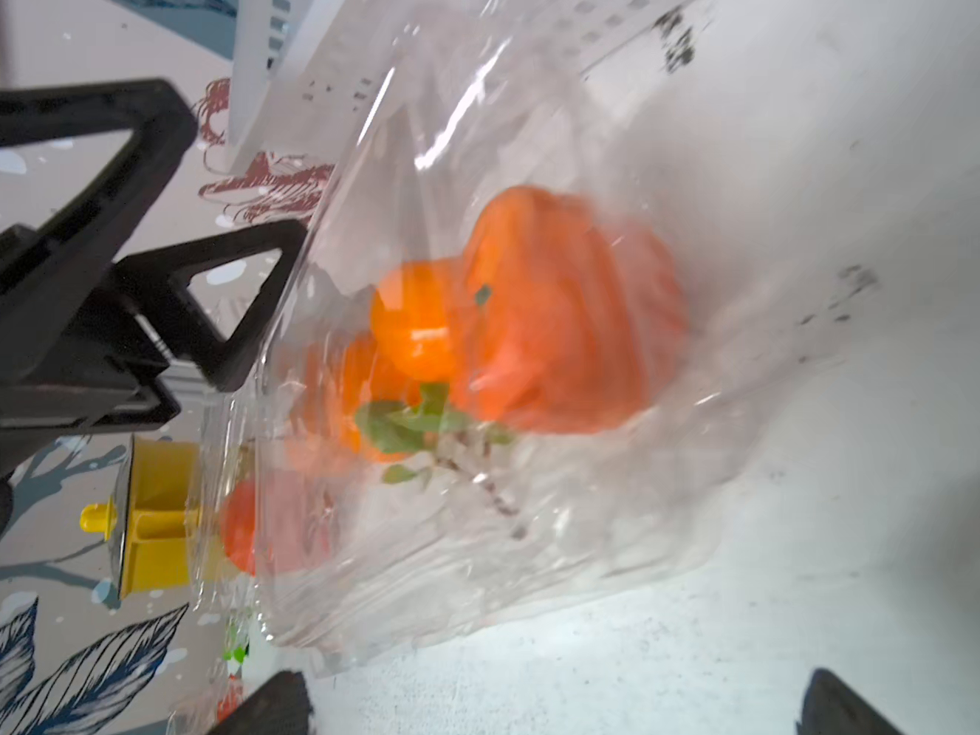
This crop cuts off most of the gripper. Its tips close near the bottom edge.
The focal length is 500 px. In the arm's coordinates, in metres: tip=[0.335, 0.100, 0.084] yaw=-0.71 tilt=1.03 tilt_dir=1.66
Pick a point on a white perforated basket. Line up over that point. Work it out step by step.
White perforated basket: pixel (331, 22)
Where the gripper would land: (748, 637)
Error right in the picture ≈ -0.099 m
Error up in the picture ≈ 0.200 m
Picture right, in the arm's axes = (cos(yaw), sin(yaw)) = (cos(-0.71), sin(-0.71)) = (0.758, -0.652)
Picture up, in the arm's axes = (-sin(yaw), cos(yaw)) = (0.652, 0.758)
Move = error right · picture right + error up · picture up = -0.099 · (0.758, -0.652) + 0.200 · (0.652, 0.758) = (0.055, 0.216) m
Target = tip + move = (0.335, 0.100) + (0.055, 0.216) = (0.390, 0.316) m
Length of the move = √(0.055² + 0.216²) = 0.223 m
Lined up before moving (within 0.02 m)? 0.223 ≥ 0.02, so no
